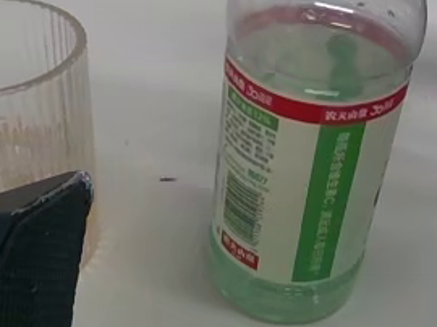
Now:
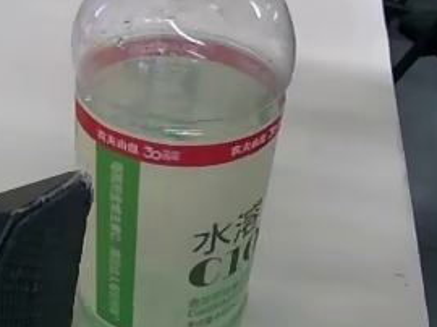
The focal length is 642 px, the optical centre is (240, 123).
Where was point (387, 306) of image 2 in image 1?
out of view
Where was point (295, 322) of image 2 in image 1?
[408, 270]
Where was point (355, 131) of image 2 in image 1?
out of view
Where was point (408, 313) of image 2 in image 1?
out of view
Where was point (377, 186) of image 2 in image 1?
out of view
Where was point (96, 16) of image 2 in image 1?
out of view
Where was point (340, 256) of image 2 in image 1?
out of view
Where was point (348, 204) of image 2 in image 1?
out of view
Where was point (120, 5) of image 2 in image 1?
out of view
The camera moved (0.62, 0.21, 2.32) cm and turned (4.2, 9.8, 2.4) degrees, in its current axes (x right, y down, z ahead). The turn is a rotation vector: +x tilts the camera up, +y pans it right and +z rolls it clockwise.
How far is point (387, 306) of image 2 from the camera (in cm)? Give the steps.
Same point in image 1: out of view, so can't triangulate
Depth by eye ≈ 26.4 cm
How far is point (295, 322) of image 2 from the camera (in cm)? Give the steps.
Same point in image 1: (408, 270)
Lens distortion: small
With the camera's turn undone = (408, 270) rotated by (-4.2, -9.8, -2.4) degrees = (304, 310)
Parallax in y = 310 − 322 = -12 px
Pixels from centre = 310 − 123 = 187 px
Depth = (focal length × move down − pixels from centre × move ahead) / parallax = (642 × 0.21 − 187 × 2.32) / (-12) = (134.82 − 433.84) / (-12) = -299.02 / (-12) = 24.9 cm
